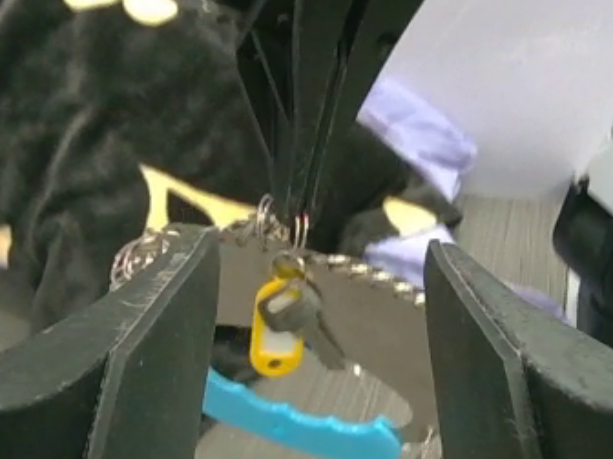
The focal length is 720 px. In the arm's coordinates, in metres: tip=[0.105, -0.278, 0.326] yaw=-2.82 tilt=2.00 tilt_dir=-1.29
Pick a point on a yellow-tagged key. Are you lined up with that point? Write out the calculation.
Yellow-tagged key: at (274, 325)
Where the gripper would land if lowered straight down: below the image
Error right in the image ≈ -0.025 m
Error up in the image ≈ 0.095 m
Image right, in the arm's axes = (cos(yaw), sin(yaw)) = (cos(-2.82), sin(-2.82)) = (-0.949, -0.316)
Image up, in the arm's axes = (-sin(yaw), cos(yaw)) = (0.316, -0.949)
Move = error right · image right + error up · image up = -0.025 · (-0.949, -0.316) + 0.095 · (0.316, -0.949) = (0.054, -0.082) m
New position = tip + move = (0.105, -0.278) + (0.054, -0.082) = (0.159, -0.360) m
Distance to move = √(0.054² + (-0.082)²) = 0.098 m
Lined up (within 0.02 m)? 0.098 ≥ 0.02, so no
